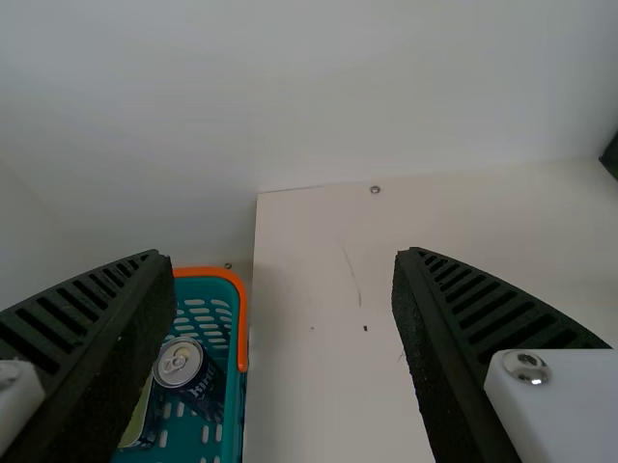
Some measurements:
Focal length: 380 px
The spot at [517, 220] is 0.0 cm above the work surface.
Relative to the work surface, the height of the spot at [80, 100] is 17.6 cm.
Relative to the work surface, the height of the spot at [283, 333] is 0.0 cm.
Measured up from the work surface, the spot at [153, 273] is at 30.7 cm.
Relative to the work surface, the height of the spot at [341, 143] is 7.0 cm.
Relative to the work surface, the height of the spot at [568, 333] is 30.9 cm.
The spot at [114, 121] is 14.3 cm above the work surface.
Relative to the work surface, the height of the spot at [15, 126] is 15.5 cm.
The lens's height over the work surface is 39.2 cm.
